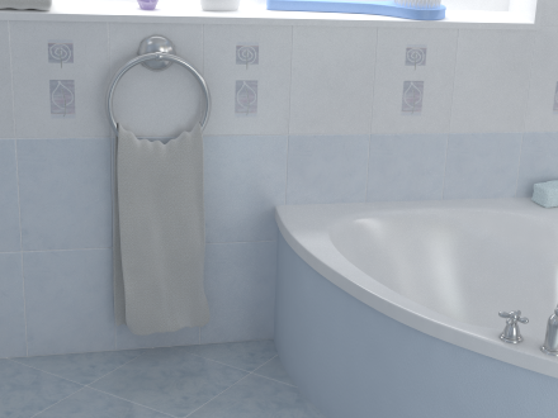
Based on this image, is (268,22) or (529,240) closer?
(268,22)

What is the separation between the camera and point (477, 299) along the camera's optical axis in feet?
11.3

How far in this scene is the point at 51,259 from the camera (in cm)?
332

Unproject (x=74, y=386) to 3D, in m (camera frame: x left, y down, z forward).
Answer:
(0.57, 0.50, 3.23)

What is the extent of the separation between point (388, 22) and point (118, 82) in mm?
789

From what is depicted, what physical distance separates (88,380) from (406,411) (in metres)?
0.98

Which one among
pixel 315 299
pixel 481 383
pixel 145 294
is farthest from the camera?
pixel 145 294

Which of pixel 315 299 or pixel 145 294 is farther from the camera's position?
pixel 145 294

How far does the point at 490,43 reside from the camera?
3.39 meters

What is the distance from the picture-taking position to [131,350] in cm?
346

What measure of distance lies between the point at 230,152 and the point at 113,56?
428 mm

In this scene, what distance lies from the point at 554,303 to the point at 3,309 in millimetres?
1638

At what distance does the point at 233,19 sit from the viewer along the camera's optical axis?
10.5ft

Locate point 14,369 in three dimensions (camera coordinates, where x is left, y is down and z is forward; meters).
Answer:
(0.76, 0.46, 3.33)

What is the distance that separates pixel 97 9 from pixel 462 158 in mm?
1174

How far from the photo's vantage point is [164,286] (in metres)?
3.33

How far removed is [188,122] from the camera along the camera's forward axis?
3268 mm

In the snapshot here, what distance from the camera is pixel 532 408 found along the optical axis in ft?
8.37

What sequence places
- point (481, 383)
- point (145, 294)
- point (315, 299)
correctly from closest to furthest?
point (481, 383), point (315, 299), point (145, 294)

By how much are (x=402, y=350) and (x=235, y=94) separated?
3.10ft

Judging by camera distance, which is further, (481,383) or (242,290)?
(242,290)

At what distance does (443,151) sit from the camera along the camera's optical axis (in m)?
3.47

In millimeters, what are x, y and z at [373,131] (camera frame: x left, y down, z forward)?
(-286, -235, 3400)
